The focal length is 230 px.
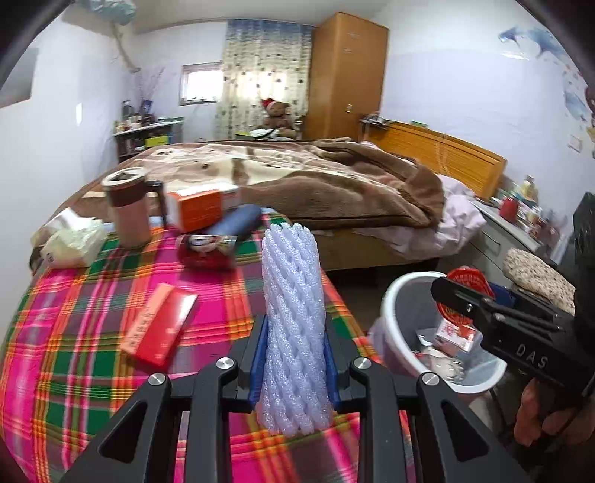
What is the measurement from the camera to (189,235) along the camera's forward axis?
307 mm

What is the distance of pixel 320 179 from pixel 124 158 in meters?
2.293

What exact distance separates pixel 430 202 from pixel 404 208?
0.217 meters

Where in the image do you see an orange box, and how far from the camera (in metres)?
[197, 208], 0.380 metres

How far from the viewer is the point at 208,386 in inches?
2.50

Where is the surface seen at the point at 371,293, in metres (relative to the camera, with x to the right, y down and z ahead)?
(0.364, 0.158, 1.044)

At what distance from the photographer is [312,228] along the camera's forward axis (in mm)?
701

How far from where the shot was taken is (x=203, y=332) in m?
0.239

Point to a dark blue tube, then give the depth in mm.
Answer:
(238, 223), 396 mm

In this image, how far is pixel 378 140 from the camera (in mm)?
1744

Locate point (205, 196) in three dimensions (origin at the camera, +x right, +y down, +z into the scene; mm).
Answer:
(-164, -117, 383)

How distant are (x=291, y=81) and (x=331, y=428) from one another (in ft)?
9.506

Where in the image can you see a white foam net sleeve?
[292, 297]

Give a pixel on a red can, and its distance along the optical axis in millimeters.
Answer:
(208, 249), 298 millimeters

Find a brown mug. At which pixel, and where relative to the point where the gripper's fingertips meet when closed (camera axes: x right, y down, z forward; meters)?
(126, 208), offset (-0.278, -0.121, 0.166)

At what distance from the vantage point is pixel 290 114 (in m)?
2.271

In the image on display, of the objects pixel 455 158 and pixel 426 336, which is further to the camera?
pixel 455 158

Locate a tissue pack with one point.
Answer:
(71, 242)

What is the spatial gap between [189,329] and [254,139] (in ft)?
7.637

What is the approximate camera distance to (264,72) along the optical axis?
75.60 inches

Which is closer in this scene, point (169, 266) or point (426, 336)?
point (169, 266)

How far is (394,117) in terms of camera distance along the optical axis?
63.81 inches

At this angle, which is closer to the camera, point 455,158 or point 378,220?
point 378,220
